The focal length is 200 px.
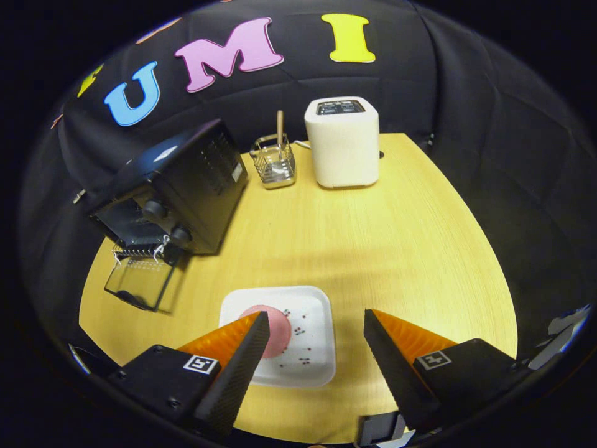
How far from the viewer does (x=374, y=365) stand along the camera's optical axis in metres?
0.167

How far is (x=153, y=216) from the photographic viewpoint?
0.235 meters

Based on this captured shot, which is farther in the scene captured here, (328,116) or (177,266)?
(177,266)

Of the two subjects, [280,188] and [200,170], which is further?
[280,188]

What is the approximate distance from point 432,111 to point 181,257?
1.010m

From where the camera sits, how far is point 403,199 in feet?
1.106

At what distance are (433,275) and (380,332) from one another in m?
0.188

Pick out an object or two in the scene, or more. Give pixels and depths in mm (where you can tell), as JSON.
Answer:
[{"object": "wooden counter", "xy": [398, 248], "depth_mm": 272}, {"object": "white toaster", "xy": [342, 141], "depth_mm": 303}, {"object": "black toaster oven", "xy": [175, 186], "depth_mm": 242}, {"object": "white square plate", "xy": [312, 349], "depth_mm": 200}, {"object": "wire holder", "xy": [274, 163]}]

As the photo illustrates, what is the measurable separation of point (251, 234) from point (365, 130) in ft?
0.926

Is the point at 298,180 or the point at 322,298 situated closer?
the point at 322,298

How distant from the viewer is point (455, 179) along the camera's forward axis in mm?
641

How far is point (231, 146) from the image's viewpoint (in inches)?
15.59

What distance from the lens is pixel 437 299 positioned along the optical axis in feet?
0.664

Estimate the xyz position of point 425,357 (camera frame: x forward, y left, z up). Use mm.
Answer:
(56, -54, -67)

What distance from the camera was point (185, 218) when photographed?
0.867 feet

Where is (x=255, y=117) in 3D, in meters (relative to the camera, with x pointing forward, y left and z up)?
(0.621, 0.160, 0.433)

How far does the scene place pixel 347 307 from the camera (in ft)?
0.755

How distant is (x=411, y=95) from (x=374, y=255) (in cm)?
74.2
